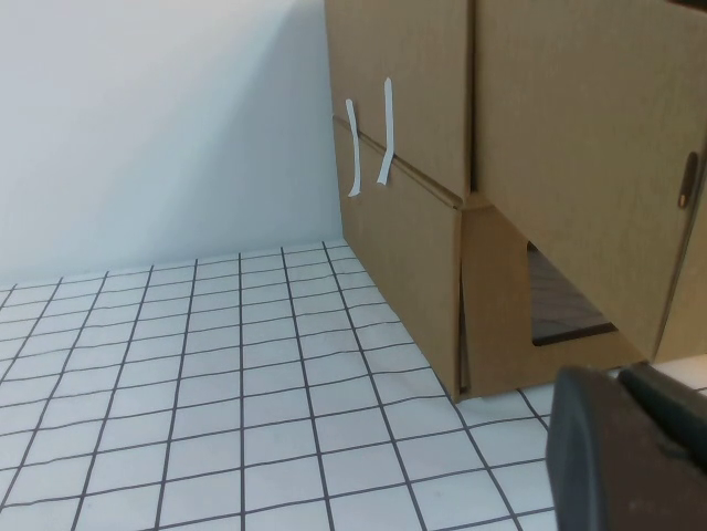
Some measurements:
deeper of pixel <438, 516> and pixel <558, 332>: Pixel <558, 332>
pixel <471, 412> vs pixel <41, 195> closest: Pixel <471, 412>
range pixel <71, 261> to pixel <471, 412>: 57.2 centimeters
